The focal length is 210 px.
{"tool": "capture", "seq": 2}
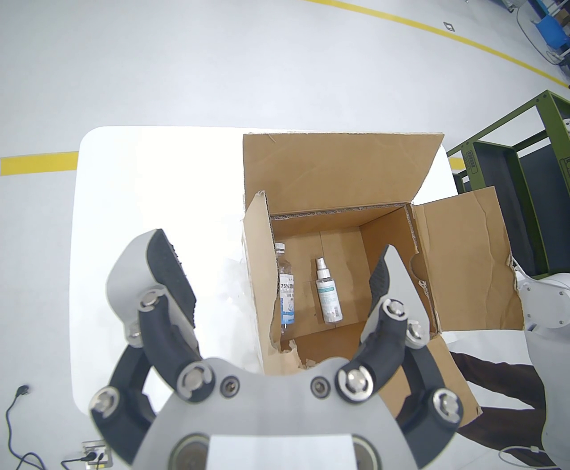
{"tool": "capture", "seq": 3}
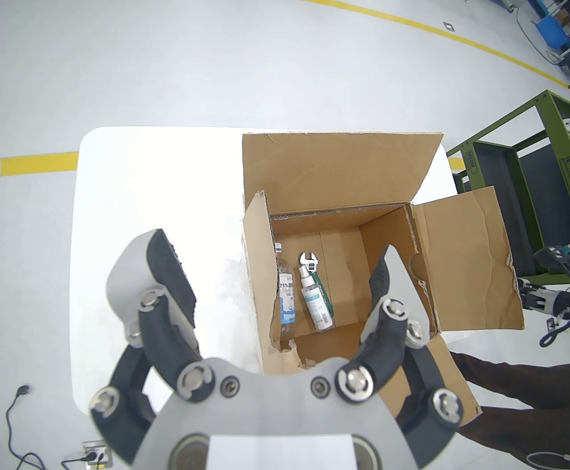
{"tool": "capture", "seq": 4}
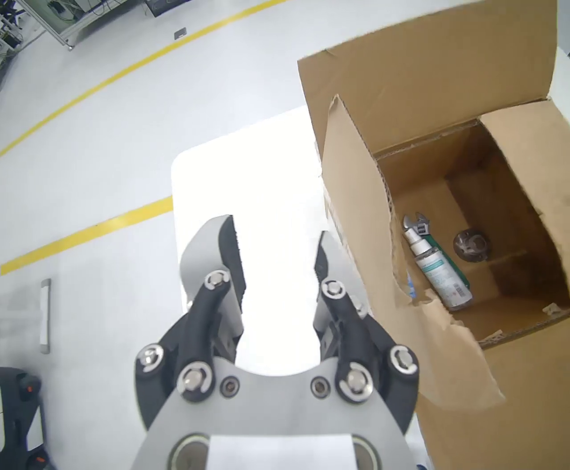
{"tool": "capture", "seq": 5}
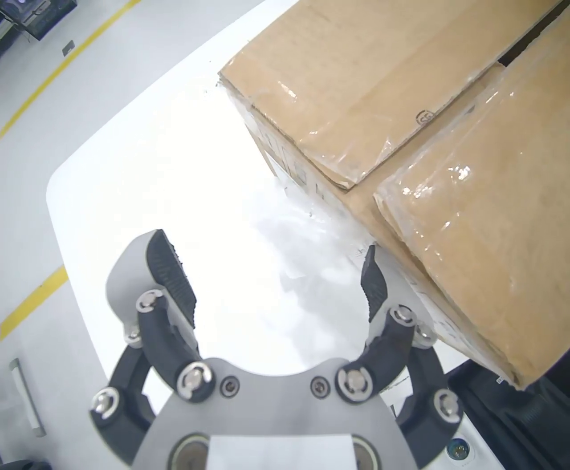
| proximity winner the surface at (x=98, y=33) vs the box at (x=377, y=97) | the box at (x=377, y=97) |
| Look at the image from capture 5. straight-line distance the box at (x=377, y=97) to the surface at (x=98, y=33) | 230.0cm |
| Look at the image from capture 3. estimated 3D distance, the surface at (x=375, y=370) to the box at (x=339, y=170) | 27.7cm |
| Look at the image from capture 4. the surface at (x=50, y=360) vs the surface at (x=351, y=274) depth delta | 108.7cm |
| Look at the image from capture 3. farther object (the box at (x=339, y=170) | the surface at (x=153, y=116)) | the surface at (x=153, y=116) |
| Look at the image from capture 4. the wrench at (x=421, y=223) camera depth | 36.9cm |
